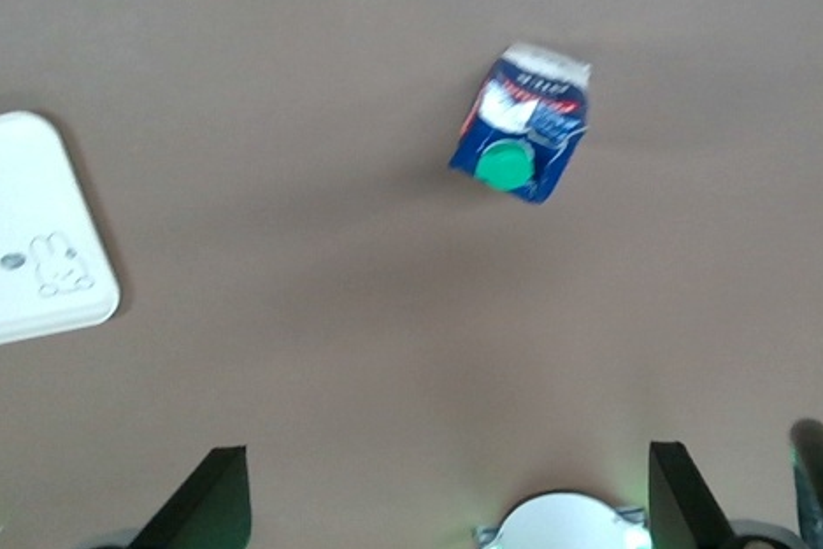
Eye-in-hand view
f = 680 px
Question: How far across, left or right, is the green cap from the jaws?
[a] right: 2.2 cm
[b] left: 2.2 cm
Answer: a

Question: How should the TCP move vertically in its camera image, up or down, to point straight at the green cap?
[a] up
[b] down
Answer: a

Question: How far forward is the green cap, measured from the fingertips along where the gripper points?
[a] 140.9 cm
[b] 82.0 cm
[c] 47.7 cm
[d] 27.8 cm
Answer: d

